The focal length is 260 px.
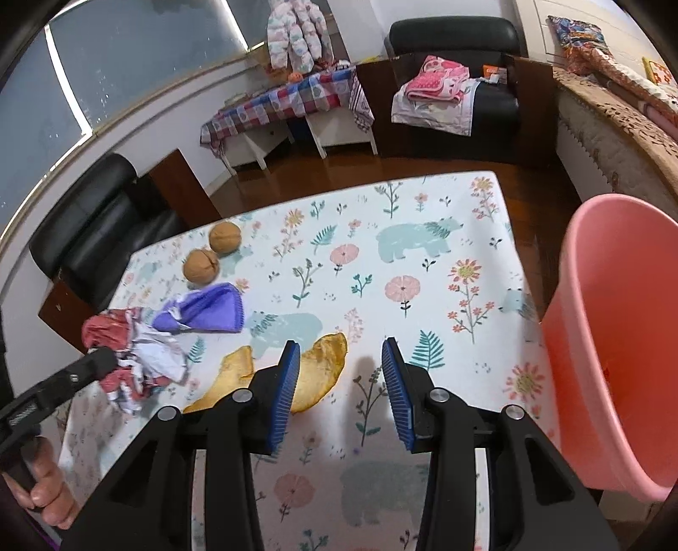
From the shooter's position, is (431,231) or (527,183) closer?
(431,231)

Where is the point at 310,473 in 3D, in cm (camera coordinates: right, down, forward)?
(-1.6, 10.3, 11.1)

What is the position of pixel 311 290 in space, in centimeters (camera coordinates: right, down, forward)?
(-2.1, 0.8, 19.2)

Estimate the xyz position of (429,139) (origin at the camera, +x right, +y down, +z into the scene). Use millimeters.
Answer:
(427, -671, 1066)

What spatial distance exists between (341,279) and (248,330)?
79 mm

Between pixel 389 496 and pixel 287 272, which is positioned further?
pixel 287 272

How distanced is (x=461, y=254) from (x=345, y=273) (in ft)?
0.277

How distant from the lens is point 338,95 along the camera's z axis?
3.614 ft

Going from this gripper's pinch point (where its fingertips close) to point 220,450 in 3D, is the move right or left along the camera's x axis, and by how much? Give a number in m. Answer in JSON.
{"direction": "left", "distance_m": 0.033}

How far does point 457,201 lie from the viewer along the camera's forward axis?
0.641 feet

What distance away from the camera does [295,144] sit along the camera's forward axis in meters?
1.885

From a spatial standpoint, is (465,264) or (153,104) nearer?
(465,264)

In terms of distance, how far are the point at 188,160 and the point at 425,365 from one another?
2069 millimetres

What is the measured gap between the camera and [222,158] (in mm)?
1782

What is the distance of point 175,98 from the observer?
124.7 cm

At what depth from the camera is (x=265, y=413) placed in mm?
72

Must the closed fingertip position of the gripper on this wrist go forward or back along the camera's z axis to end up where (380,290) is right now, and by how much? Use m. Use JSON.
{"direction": "forward", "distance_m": 0.043}

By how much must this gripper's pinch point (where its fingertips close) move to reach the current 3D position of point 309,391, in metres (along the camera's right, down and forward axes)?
(-0.018, 0.024, 0.003)

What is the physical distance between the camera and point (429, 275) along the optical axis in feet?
0.548

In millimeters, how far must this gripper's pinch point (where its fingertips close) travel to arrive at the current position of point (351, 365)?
23

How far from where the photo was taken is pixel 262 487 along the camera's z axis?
0.109 metres

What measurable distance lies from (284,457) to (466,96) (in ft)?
4.092

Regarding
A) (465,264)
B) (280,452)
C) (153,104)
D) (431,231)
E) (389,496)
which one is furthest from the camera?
(153,104)

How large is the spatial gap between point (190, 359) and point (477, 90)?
131.3cm

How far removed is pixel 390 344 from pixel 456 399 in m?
0.045

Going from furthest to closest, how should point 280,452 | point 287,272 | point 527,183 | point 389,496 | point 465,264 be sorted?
point 527,183 > point 287,272 > point 465,264 > point 280,452 > point 389,496

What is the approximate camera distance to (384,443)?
0.112 m
